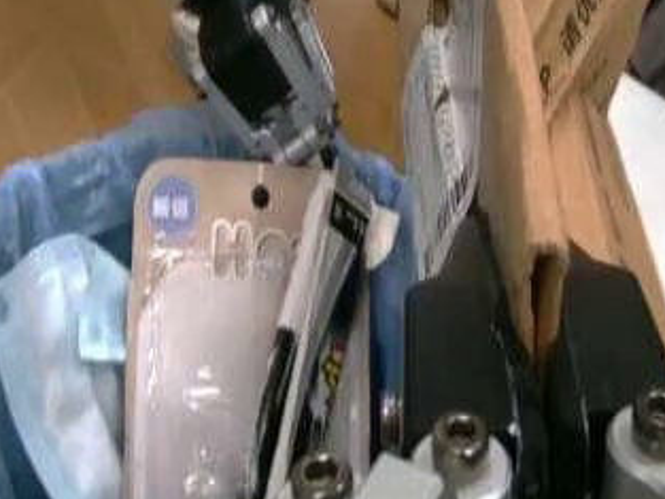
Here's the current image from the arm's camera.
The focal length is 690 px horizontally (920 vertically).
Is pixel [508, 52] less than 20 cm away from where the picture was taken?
Yes
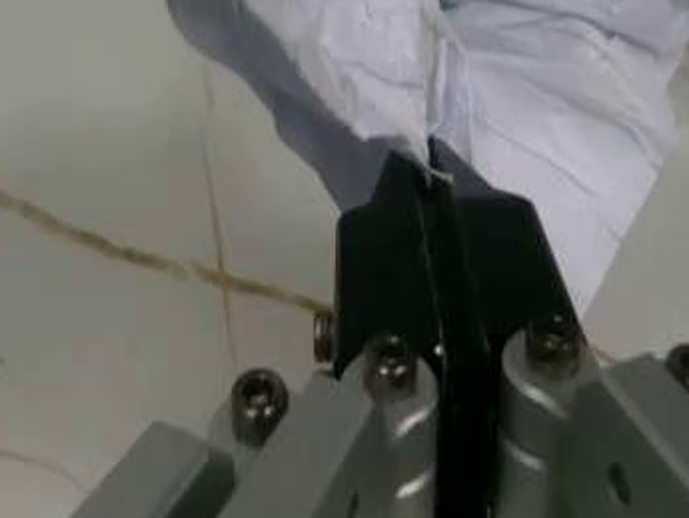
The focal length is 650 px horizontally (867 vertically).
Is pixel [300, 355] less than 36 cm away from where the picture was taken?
Yes
